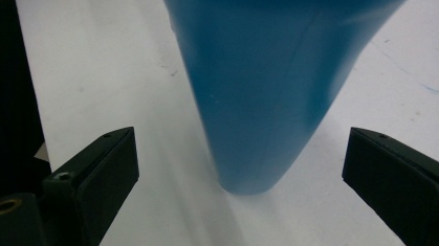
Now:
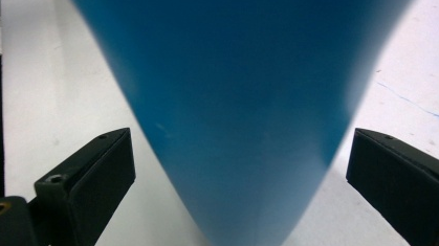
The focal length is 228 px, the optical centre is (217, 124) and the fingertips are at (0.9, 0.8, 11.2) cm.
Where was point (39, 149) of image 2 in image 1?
[66, 95]
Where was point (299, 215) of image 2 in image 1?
[291, 164]
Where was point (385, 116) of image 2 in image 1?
[382, 86]
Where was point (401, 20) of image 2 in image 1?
out of view
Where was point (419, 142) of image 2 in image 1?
[407, 112]
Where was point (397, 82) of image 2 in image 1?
[402, 53]
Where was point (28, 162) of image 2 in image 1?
[58, 106]
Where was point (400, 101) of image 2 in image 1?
[400, 72]
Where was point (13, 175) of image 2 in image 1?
[46, 116]
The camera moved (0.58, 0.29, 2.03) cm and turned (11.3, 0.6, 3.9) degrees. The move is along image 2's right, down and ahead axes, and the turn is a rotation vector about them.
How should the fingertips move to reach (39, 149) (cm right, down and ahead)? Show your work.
In image 1: (66, 95)
Lens distortion: small
Without the rotation = (66, 95) rotated by (-11.3, -0.6, -3.9) degrees = (63, 151)
Shift in x = 63 - 39 = 24 px
Pixels from centre = 63 - 217 = -154 px
Depth = (focal length * move right - pixels from centre * move ahead) / shift = (228 * 0.58 - (-154) * 2.03) / 24 = (132.24 - (-312.62)) / 24 = 444.86 / 24 = 18.5 cm
Right of the camera: about -14.7 cm
Down from the camera: about 2.1 cm
From the fingertips = (right, down, depth) - fingertips = (-14.7, 2.1, 18.5) - (0.9, 0.8, 11.2) = (-15.6, 1.3, 7.3) cm
Would closing now pinch that exact spot? no
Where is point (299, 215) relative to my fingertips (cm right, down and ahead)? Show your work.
In image 1: (291, 164)
Lens distortion: small
Without the rotation = (291, 164) rotated by (-11.3, -0.6, -3.9) degrees = (297, 207)
Shift in y = 207 - 215 = -8 px, too small to triangulate
Depth: about 13.6 cm
Right of the camera = (x - centre x) * depth / focal length = (299 - 217) * 13.6 / 228 = 4.9 cm
Down from the camera = (y - centre y) * depth / focal length = (215 - 124) * 13.6 / 228 = 5.4 cm
From the fingertips = (right, down, depth) - fingertips = (4.9, 5.4, 13.6) - (0.9, 0.8, 11.2) = (4.0, 4.6, 2.4) cm
Would closing now pinch that exact spot? no
